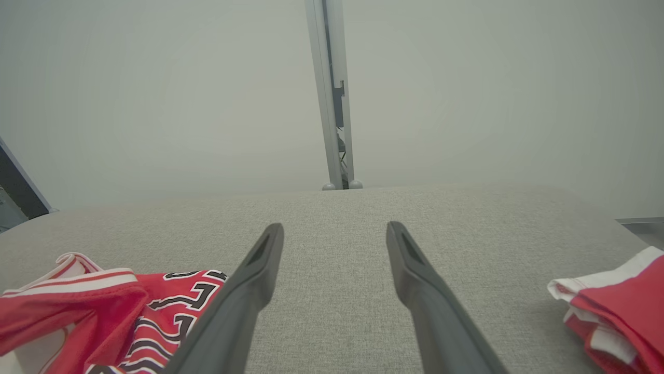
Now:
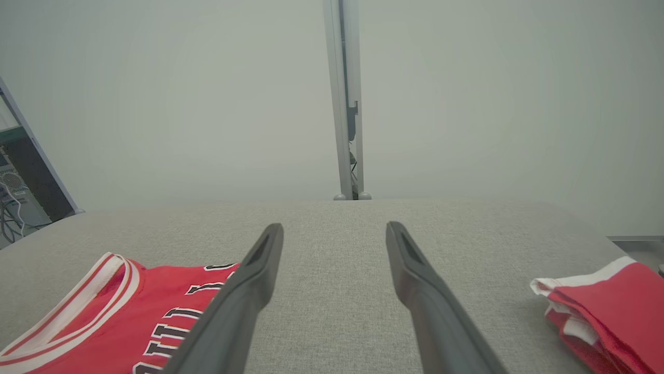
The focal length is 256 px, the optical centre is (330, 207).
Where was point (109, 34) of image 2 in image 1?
[68, 15]
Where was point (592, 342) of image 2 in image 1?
[629, 359]
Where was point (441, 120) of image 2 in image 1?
[434, 101]
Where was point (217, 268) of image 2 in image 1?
[178, 276]
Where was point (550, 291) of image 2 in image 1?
[572, 294]
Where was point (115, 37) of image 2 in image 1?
[75, 19]
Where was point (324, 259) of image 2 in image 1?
[304, 259]
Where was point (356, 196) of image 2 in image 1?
[346, 185]
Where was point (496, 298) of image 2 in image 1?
[504, 302]
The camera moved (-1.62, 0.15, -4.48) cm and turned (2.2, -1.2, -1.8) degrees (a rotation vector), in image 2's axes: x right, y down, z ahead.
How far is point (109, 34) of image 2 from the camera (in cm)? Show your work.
In image 1: (68, 15)
Lens distortion: too large to triangulate
Depth by eye ≈ 62.4 cm
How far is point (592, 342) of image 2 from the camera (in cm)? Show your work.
In image 1: (629, 359)
Lens distortion: too large to triangulate
Depth by eye ≈ 17.1 cm
